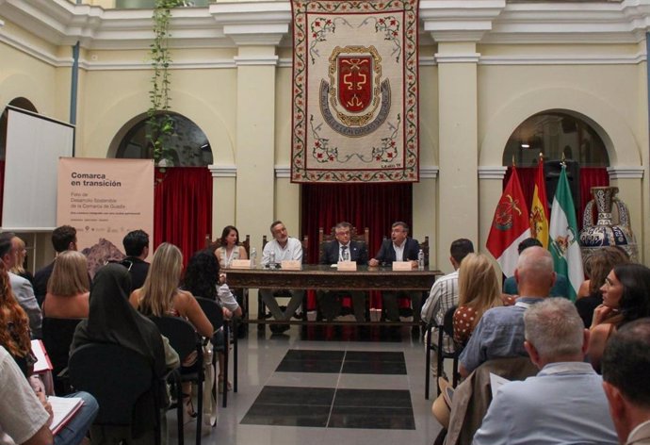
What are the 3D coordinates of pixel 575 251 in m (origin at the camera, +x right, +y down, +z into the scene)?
(2.87, 0.33, 7.10)

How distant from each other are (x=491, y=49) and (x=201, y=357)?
247 inches

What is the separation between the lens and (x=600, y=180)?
26.4 ft

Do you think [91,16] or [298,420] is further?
[91,16]

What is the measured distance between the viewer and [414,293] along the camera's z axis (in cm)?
683

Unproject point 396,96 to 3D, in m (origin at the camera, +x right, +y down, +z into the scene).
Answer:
(0.90, -1.59, 7.81)

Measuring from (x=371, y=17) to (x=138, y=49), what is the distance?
10.6 ft

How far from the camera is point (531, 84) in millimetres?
8023

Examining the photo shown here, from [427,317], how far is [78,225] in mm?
4937

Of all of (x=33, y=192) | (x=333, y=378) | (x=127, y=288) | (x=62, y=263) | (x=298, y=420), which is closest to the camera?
(x=127, y=288)

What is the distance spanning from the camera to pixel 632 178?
7.81m

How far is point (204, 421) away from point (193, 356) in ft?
2.01

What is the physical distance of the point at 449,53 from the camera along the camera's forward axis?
25.9 ft

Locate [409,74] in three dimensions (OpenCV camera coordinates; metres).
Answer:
(1.06, -1.85, 7.80)

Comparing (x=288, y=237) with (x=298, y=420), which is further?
(x=288, y=237)

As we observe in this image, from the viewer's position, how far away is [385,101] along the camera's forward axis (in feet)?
25.6

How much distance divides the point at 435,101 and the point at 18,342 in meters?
6.65

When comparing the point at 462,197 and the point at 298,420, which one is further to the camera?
the point at 462,197

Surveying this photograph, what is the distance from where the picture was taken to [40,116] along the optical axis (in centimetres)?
716

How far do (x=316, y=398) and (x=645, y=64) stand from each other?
20.2 feet

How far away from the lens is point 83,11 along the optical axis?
26.8 feet

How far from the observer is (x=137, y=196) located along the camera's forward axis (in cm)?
763

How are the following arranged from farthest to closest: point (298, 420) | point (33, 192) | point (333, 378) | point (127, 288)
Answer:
point (33, 192) → point (333, 378) → point (298, 420) → point (127, 288)
